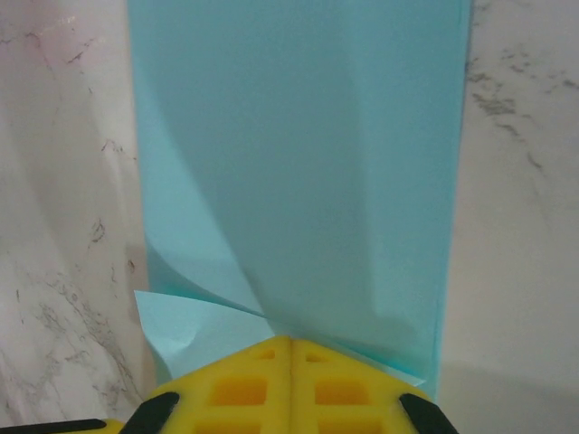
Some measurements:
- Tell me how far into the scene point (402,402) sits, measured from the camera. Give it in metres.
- The camera is 0.061 metres from point (402,402).
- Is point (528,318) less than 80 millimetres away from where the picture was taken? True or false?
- true
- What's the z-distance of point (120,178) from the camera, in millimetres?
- About 134 millimetres from the camera.
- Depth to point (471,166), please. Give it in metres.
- Point (471,166) sits about 0.065 metres away.
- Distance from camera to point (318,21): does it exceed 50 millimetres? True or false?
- true
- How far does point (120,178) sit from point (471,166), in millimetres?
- That's roughly 119 millimetres.
